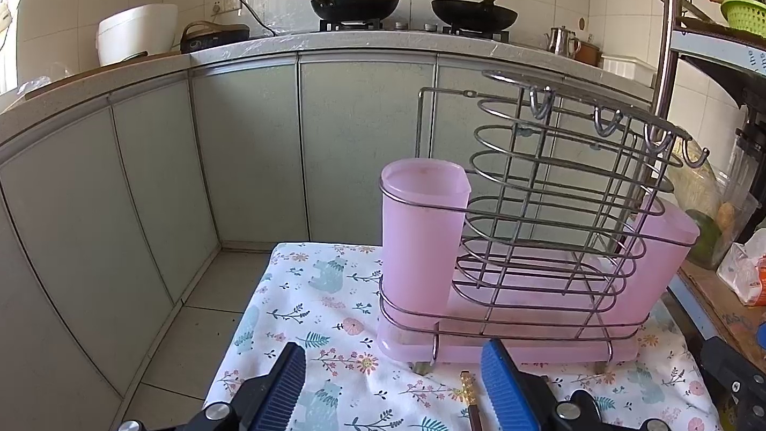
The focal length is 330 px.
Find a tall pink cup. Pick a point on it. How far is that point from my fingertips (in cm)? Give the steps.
Where the fingertips would meet: pixel (392, 346), depth ≈ 13.1 cm
Tall pink cup: pixel (420, 236), depth ≈ 21.3 cm
Forward = object depth − fingertip depth = 21.3 − 13.1 = 8.2 cm
Right of the fingertips ≈ 1.8 cm
Down from the fingertips ≈ -5.0 cm
Straight-line distance = √(forward² + right² + down²) = √(8.2² + 1.8² + (-5.0)²) = 9.8 cm
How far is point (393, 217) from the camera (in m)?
0.212
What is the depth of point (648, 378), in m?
0.262
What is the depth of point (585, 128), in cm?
86.6
